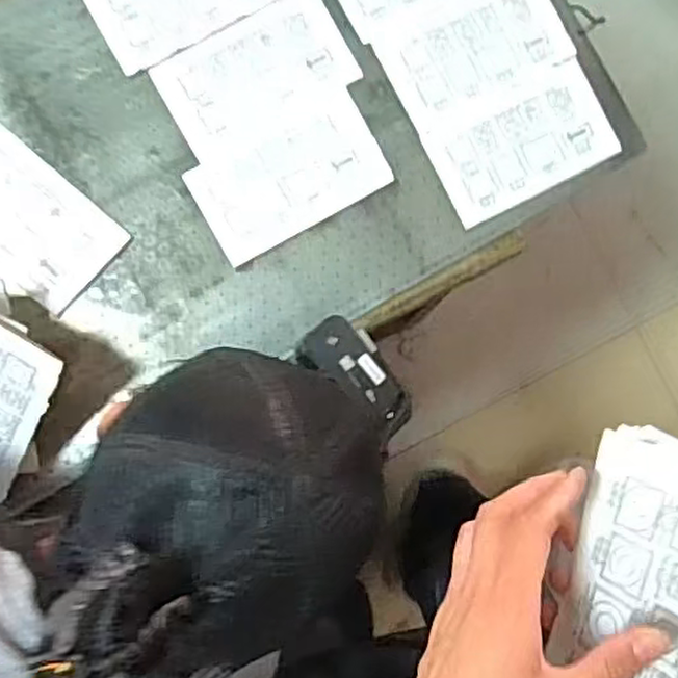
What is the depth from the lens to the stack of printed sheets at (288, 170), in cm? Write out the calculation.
Edges: (204, 219), (369, 128)
Physical span parallel to the image plane ≈ 16.7 cm
Apparent span = √((369 − 204)² + (219 − 128)²) = 188 px
Focal length ≈ 740 px
Distance from the camera = focal length × physical span ÷ apparent span = 740 × 16.7 ÷ 188 = 65.7 cm
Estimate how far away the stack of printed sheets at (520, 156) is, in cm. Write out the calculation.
Edges: (441, 184), (600, 103)
Physical span parallel to the image plane ≈ 16.2 cm
Apparent span = √((600 − 441)² + (184 − 103)²) = 178 px
Distance from the camera = focal length × physical span ÷ apparent span = 740 × 16.2 ÷ 178 = 67.3 cm
